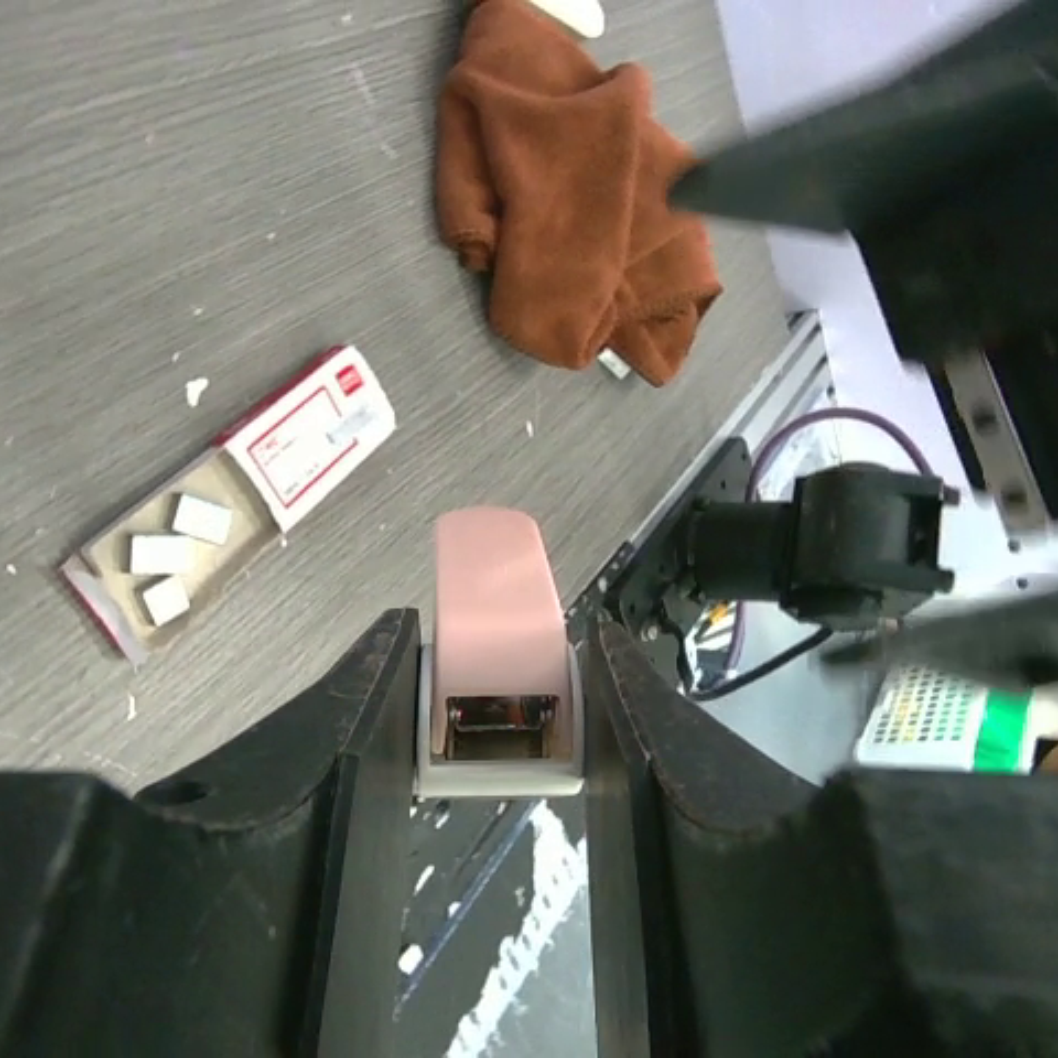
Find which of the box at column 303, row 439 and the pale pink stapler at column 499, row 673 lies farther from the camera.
The box.
